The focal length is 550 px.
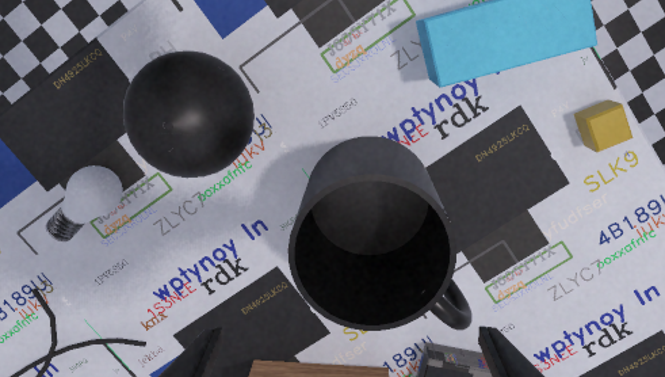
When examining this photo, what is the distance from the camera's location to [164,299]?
365mm

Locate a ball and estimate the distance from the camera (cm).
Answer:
(188,114), 26.3 cm

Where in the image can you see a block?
(508, 31)

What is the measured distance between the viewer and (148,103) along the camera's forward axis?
10.42 inches

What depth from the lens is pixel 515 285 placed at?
35.1 cm

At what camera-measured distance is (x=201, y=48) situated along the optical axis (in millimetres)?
318

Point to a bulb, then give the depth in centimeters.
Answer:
[86, 201], 31.6 centimeters

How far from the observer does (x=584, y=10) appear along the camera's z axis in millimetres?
258

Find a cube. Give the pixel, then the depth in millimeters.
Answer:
(603, 125), 298 millimeters

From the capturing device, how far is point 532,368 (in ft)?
0.472

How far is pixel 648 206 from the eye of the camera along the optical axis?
0.332 meters

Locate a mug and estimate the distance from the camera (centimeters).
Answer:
(375, 240), 34.2 centimeters
